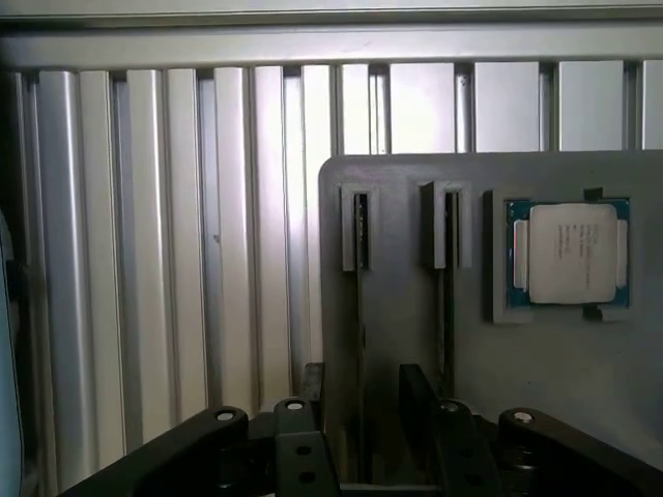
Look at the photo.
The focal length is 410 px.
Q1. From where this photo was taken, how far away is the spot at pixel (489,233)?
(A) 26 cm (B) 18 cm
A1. B

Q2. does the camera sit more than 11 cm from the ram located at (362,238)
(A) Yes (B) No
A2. A

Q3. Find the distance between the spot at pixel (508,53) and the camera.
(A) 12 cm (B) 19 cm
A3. B

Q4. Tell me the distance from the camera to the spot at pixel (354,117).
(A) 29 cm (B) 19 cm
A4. B

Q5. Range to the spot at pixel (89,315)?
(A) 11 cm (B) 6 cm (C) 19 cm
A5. C

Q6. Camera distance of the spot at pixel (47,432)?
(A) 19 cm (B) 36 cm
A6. A

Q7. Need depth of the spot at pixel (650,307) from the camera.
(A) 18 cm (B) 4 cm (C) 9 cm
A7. A

